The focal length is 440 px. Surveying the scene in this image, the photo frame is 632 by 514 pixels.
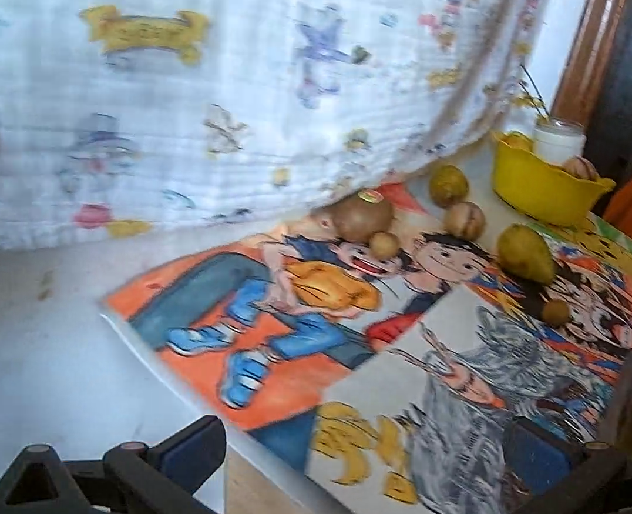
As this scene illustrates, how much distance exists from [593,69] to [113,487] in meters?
0.85

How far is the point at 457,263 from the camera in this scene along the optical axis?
429 mm

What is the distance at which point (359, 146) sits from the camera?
1.163ft

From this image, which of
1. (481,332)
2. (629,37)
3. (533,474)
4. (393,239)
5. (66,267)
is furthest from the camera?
(629,37)

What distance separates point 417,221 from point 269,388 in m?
0.32

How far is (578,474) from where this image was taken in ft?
0.22

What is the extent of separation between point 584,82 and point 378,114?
54.8cm

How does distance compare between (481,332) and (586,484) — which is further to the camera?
(481,332)

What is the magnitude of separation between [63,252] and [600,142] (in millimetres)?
1025

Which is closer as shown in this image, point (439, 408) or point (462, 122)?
point (439, 408)

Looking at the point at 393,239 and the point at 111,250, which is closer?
the point at 111,250

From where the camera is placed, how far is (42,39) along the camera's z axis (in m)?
0.15

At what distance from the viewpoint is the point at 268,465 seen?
19.4cm

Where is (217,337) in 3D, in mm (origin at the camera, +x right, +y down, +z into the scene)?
(-61, 48, 259)

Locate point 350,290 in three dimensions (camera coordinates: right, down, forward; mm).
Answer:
(27, 26, 342)

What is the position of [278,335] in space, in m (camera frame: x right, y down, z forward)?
(-0.024, 0.049, 0.273)

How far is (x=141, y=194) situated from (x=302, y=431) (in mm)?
160

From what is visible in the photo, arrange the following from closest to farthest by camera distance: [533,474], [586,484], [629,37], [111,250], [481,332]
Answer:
[586,484], [533,474], [111,250], [481,332], [629,37]

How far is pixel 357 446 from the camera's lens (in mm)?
201

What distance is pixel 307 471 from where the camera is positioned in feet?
0.60

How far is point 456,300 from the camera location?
0.34m

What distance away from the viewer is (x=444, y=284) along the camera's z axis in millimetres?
382

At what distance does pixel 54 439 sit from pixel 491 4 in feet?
1.89
